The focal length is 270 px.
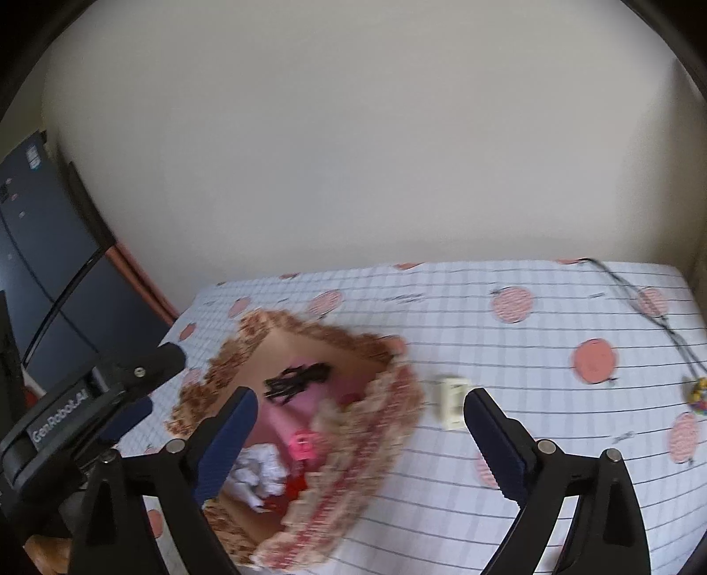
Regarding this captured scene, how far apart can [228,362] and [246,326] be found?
0.188 feet

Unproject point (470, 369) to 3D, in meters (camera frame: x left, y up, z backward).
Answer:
(-0.143, -0.080, -0.307)

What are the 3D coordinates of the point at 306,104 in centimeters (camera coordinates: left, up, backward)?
(7.8, 32.1, -34.5)

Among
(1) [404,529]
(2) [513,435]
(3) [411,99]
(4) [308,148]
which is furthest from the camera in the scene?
(4) [308,148]

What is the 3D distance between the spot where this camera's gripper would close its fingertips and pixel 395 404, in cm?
10.3

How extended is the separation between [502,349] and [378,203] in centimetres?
31.0

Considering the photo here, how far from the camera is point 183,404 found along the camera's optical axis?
29.3cm

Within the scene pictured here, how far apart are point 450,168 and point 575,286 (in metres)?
0.257

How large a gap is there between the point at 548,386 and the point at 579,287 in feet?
0.556

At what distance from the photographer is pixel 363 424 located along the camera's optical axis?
0.195 metres

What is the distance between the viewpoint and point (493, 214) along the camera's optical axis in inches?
14.77

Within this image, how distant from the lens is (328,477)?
0.172 m

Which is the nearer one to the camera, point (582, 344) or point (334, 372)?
point (582, 344)

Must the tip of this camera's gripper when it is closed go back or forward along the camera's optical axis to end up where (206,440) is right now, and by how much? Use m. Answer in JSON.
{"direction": "back", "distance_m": 0.062}

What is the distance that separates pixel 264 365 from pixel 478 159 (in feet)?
1.432

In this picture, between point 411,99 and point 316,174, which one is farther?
point 316,174

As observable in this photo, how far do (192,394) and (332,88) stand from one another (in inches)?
19.01

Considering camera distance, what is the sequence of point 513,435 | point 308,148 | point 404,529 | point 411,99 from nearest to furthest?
point 513,435 → point 404,529 → point 411,99 → point 308,148

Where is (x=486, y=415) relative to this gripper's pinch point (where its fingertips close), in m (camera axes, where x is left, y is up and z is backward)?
(-0.045, -0.003, 0.048)

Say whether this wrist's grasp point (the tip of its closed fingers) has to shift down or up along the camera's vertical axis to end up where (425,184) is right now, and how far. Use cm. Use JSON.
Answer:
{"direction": "up", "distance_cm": 22.6}

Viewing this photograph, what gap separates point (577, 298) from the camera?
0.281 meters

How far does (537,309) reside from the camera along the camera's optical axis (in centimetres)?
31.4

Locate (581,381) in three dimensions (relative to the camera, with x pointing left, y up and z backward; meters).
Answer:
(-0.243, -0.083, -0.207)

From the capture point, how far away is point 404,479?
24.6cm

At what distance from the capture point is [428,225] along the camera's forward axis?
441 millimetres

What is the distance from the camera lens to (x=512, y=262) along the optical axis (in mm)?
399

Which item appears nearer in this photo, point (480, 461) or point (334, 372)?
point (480, 461)
